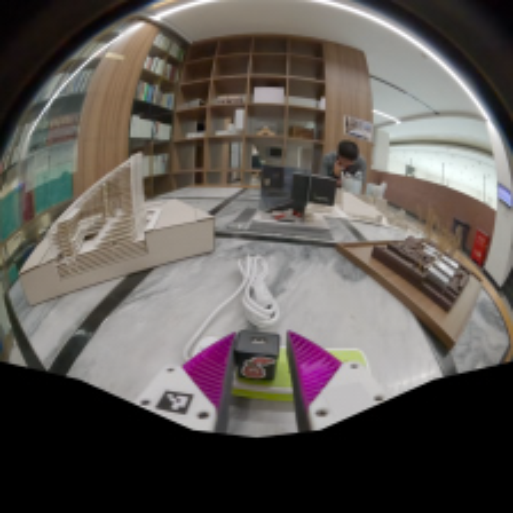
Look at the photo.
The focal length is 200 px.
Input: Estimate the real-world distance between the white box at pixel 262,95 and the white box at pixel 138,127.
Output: 174.9 cm
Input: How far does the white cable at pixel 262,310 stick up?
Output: 4.6 cm
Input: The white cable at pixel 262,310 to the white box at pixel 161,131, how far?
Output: 292.0 cm
